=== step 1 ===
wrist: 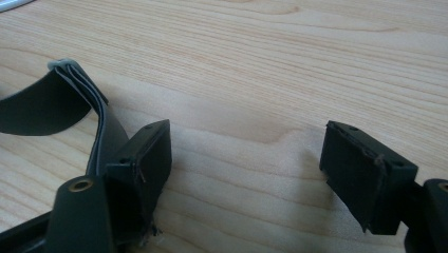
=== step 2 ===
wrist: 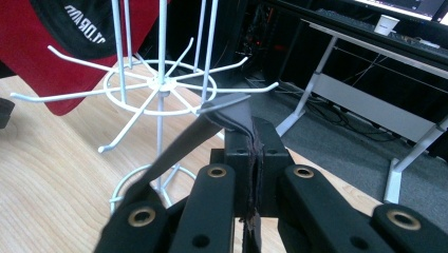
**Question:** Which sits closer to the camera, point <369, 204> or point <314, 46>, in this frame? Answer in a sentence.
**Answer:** Point <369, 204> is closer to the camera.

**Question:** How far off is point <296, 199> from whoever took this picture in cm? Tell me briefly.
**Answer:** 6.4 centimetres, roughly.

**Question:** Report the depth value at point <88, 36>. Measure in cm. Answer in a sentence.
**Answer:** I'd estimate 28.5 centimetres.

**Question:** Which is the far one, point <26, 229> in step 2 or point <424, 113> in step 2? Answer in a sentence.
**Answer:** I'd go with point <424, 113> in step 2.

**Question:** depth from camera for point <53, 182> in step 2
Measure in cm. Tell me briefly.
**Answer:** Depth: 32.8 centimetres.

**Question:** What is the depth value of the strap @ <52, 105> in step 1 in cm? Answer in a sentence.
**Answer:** Its depth is about 10.2 centimetres.

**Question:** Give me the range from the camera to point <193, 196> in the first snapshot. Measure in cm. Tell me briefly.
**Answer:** 10.0 centimetres.

